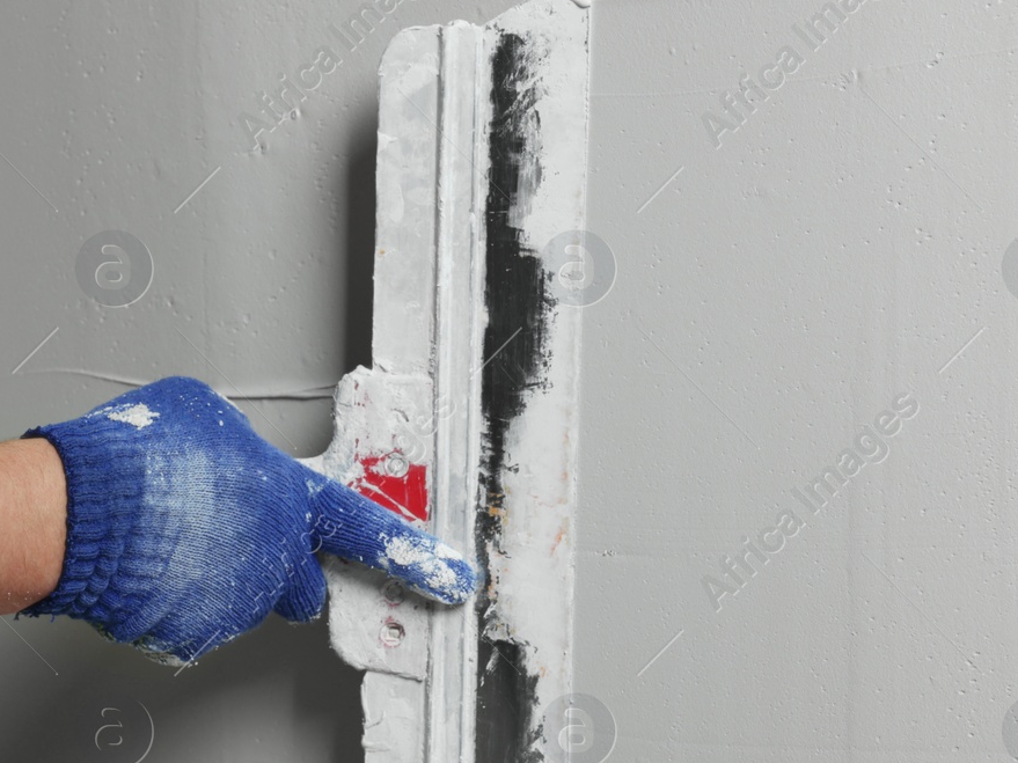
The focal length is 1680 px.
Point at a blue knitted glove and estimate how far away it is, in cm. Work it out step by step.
Pixel: (210, 525)
Endpoints: (68, 498), (473, 572)
Size in pixels = √((473 − 68)² + (572 − 498)²) = 412 px
Actual size ≈ 17.1 cm
Depth = focal length × actual size ÷ size in pixels = 1680 × 17.1 ÷ 412 = 69.7 cm
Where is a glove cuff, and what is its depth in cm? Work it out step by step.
Pixel: (102, 522)
Endpoints: (99, 413), (104, 630)
Size in pixels = √((104 − 99)² + (630 − 413)²) = 217 px
Actual size ≈ 8.8 cm
Depth = focal length × actual size ÷ size in pixels = 1680 × 8.8 ÷ 217 = 68.1 cm
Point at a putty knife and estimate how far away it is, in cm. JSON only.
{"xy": [481, 498], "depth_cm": 75.3}
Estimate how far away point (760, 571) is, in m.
0.732
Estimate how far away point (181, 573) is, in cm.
69.6
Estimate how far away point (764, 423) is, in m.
0.729
